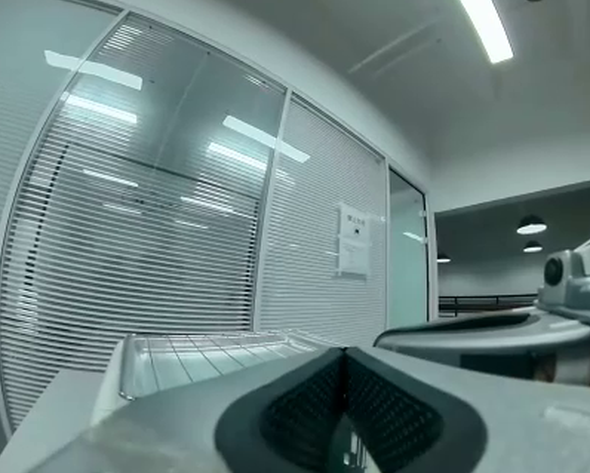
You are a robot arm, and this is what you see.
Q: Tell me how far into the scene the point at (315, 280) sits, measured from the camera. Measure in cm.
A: 123.3 cm
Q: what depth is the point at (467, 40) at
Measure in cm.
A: 135.2 cm
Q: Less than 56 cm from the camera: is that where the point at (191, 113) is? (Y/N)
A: N
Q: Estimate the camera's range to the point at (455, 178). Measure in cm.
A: 212.8 cm
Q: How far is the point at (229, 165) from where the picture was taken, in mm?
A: 1054 mm
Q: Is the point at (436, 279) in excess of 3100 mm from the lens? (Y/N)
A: N
